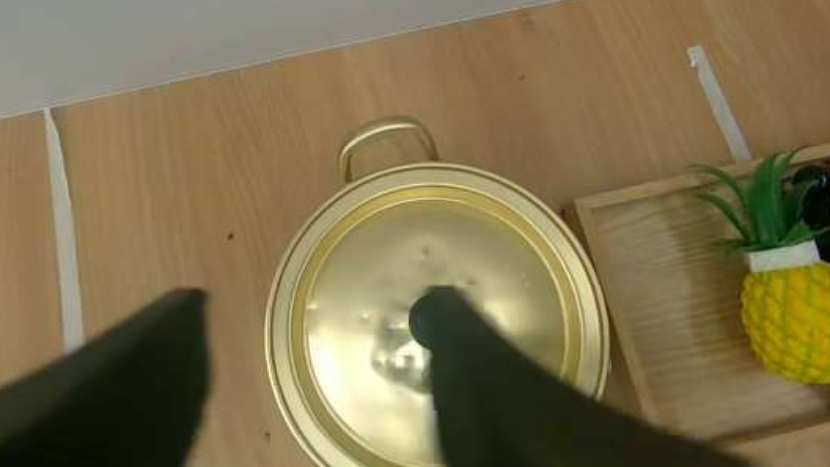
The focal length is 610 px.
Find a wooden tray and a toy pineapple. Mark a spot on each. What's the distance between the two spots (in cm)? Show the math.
Wooden tray: at (673, 291), depth ≈ 37.6 cm
Toy pineapple: at (805, 323), depth ≈ 31.6 cm
Difference across the image ≈ 4.1 cm
Depth difference = 37.6 - 31.6 = 6.0 cm
Total distance = √(difference across the image² + depth difference²) = √(4.1² + 6.0²) = 7.3 cm
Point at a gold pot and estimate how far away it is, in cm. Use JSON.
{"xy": [411, 228], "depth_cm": 32.3}
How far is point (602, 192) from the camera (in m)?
0.380
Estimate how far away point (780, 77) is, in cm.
43.0
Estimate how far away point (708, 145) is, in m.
0.415
